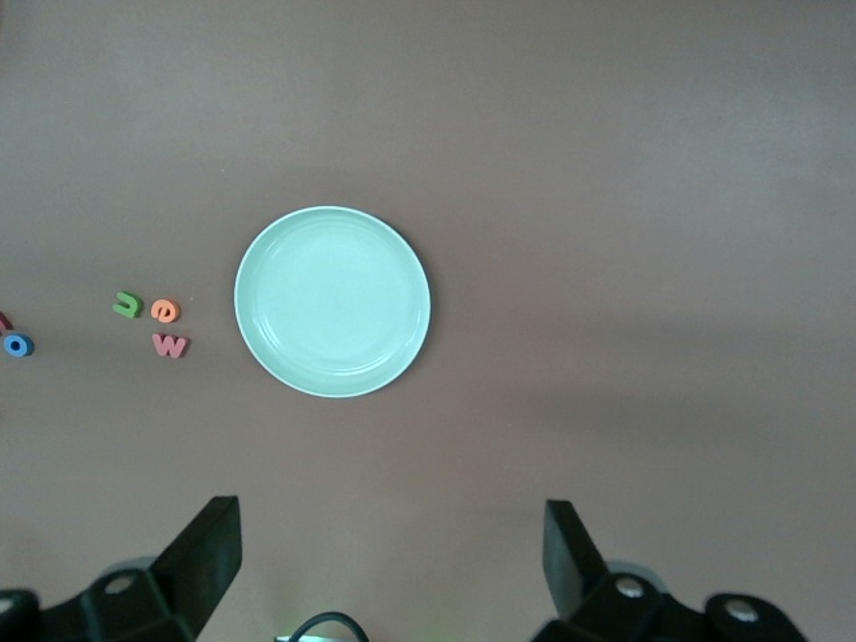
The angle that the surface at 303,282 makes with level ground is 2 degrees.
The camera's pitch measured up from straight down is 14 degrees.
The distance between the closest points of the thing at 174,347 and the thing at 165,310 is 16 mm.
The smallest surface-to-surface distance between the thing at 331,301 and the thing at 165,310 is 71 mm.
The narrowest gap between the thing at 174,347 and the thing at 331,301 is 71 mm.
